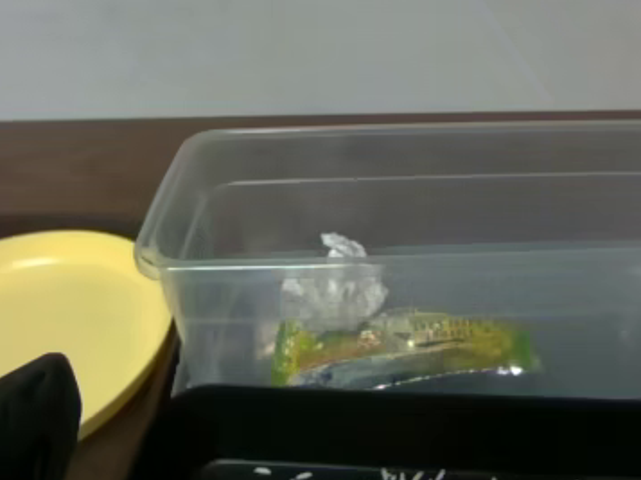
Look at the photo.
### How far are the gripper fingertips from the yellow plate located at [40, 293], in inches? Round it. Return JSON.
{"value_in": 13}

